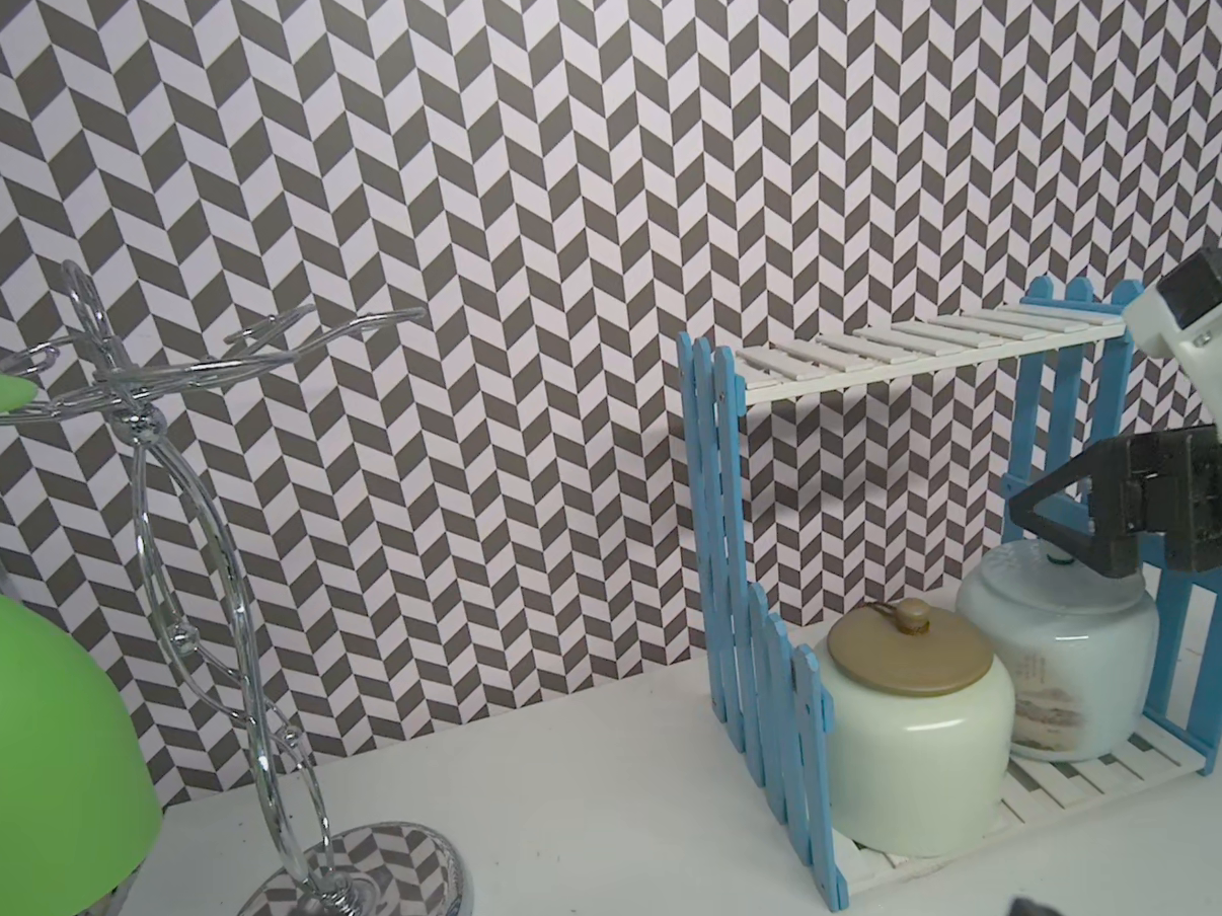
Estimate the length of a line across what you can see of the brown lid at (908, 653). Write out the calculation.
Actual size: about 6.0 cm
Opposite edges: (895, 693), (926, 602)
Size in pixels = sqrt((926 - 895)^2 + (693 - 602)^2) = 96 px
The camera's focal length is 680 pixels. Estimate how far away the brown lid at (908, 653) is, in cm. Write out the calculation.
Distance = focal length * actual size / size in pixels = 680 * 6.0 / 96 = 42.5 cm
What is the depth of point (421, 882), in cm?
42.8
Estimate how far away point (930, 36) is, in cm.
54.9
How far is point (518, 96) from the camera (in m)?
0.48
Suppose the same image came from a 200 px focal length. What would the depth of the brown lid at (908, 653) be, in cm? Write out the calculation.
Distance = focal length * actual size / size in pixels = 200 * 6.0 / 96 = 12.5 cm
